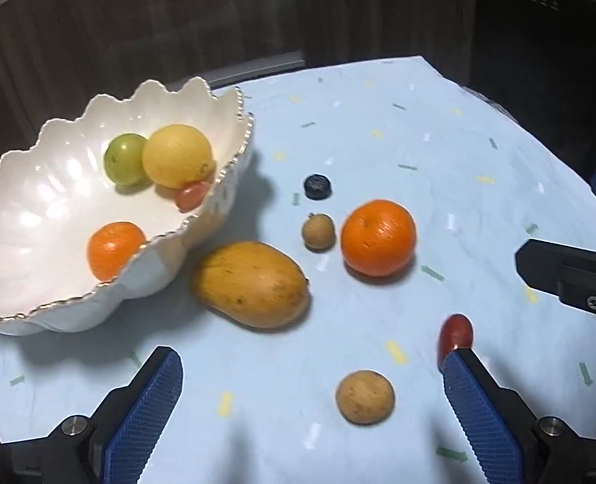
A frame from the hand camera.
Q1. How far is the spot at [402, 177] from where the picture was taken, in mm? Tell me briefly.
A1. Around 287 millimeters.

Q2. The spot at [471, 188] is how far from the camera, in mm? Answer in a sentence.
A2. I'd estimate 267 millimeters.

Q3. Find which of the spot at [166, 406] and the spot at [324, 468] lies farther from the camera. Tell me briefly.
A3. the spot at [324, 468]

Q4. Pick the farther one: the spot at [87, 127] or the spot at [393, 248]. Answer in a sentence.
A4. The farther one is the spot at [87, 127].

Q5. The spot at [382, 95] is less than 200 millimeters from camera, true? (yes/no)
A5. no

